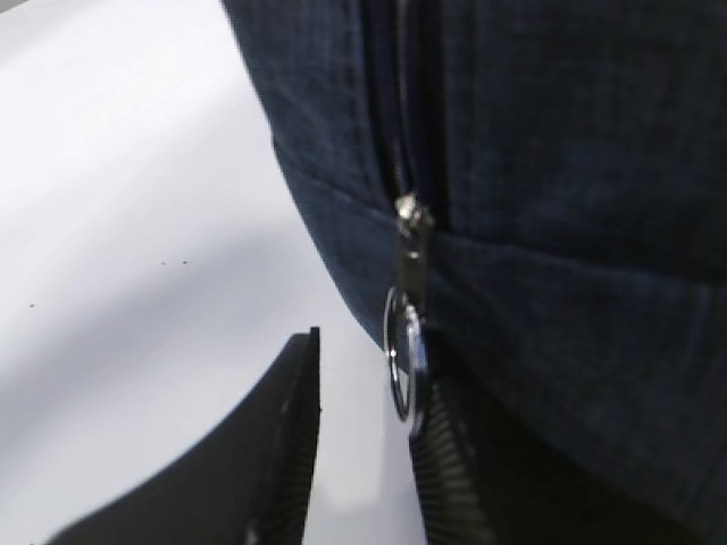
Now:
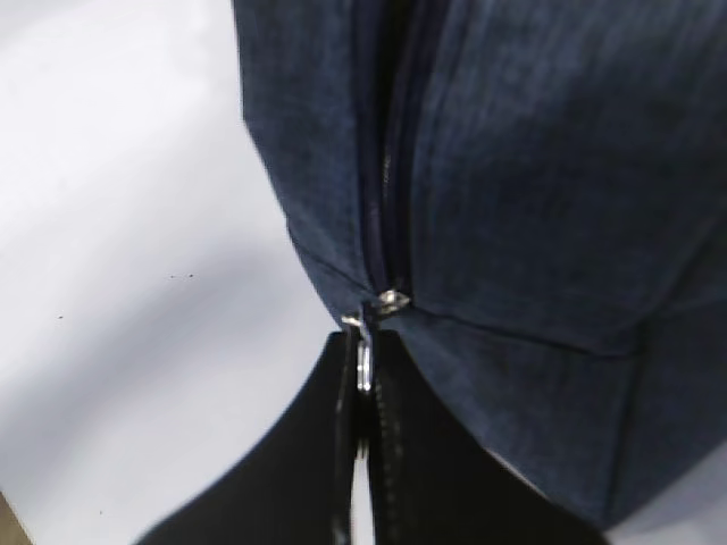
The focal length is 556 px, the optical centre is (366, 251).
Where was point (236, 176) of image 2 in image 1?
[245, 160]
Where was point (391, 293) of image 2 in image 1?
[410, 202]
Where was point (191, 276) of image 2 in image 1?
[181, 265]
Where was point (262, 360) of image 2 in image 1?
[253, 361]
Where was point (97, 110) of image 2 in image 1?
[106, 101]
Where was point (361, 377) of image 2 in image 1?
moved
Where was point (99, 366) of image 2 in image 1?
[60, 364]
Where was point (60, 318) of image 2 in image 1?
[28, 309]
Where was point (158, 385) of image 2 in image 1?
[124, 388]
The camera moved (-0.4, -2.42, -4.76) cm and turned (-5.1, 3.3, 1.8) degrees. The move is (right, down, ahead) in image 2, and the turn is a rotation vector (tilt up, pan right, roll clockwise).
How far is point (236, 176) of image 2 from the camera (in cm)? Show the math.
In image 1: (245, 160)
Lens distortion: small
Corrected for the turn = (245, 160) rotated by (5.1, -3.3, -1.8) degrees = (205, 111)
Disparity in y = 111 − 176 = -65 px
Pixels from centre = 111 − 251 = -140 px
Depth = (focal length × move down − pixels from centre × move ahead) ÷ disparity = (556 × (-2.42) − (-140) × (-4.76)) ÷ (-65) = (-1345.52 − 666.4) ÷ (-65) = -2011.92 ÷ (-65) = 31.0 cm
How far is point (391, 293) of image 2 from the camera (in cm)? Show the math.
In image 1: (410, 202)
Lens distortion: small
Corrected for the turn = (410, 202) rotated by (5.1, -3.3, -1.8) degrees = (376, 151)
Disparity in y = 151 − 293 = -142 px
Pixels from centre = 151 − 251 = -100 px
Depth = (focal length × move down − pixels from centre × move ahead) ÷ disparity = (556 × (-2.42) − (-100) × (-4.76)) ÷ (-142) = (-1345.52 − 476) ÷ (-142) = -1821.52 ÷ (-142) = 12.8 cm
